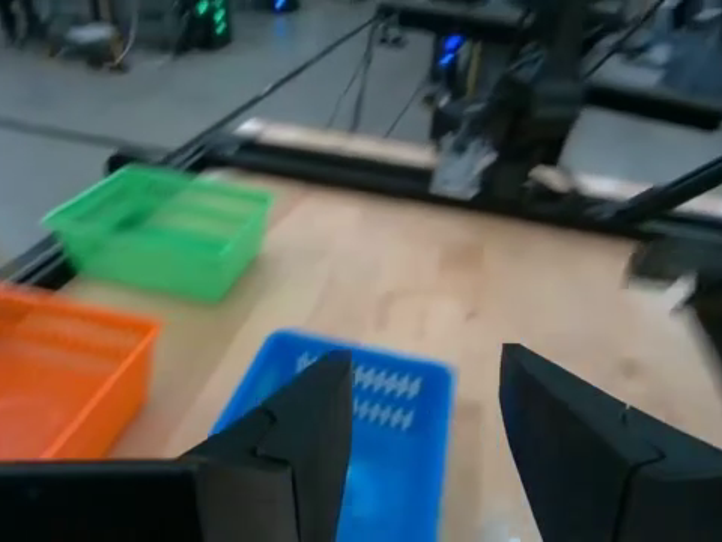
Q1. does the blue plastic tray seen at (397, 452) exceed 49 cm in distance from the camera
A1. No.

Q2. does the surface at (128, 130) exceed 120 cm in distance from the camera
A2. Yes.

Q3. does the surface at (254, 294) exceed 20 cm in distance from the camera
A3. Yes.

